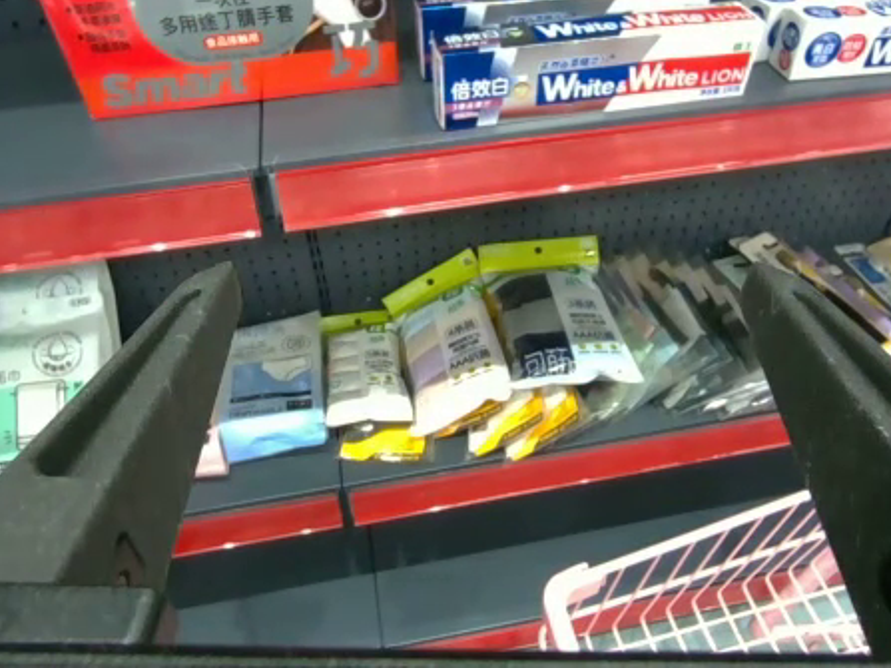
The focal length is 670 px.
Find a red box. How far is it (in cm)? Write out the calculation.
Pixel: (192, 28)
Edge pixels: (56, 33), (395, 33)
Apparent size = 395 − 56 = 339 px
Real size ≈ 23.5 cm
Depth = focal length × real size ÷ apparent size = 670 × 23.5 ÷ 339 = 46.4 cm
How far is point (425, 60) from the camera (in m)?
0.513
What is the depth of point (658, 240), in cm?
92.5
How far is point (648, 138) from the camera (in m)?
0.464
